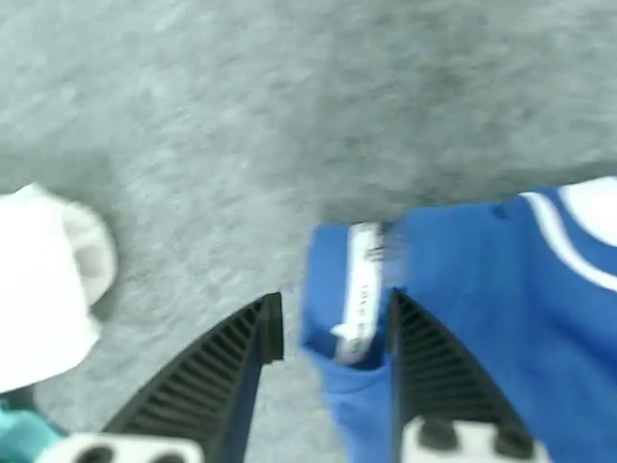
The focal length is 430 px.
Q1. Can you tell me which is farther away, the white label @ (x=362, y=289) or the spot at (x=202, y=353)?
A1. white label @ (x=362, y=289)

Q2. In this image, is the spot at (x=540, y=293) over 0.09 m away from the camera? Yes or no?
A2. Yes.

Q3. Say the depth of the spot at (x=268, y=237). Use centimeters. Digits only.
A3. 18.8

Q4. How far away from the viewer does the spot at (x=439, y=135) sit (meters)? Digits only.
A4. 0.177

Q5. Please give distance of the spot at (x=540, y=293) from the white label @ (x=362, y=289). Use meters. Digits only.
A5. 0.066

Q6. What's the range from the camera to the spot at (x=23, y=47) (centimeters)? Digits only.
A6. 18.9

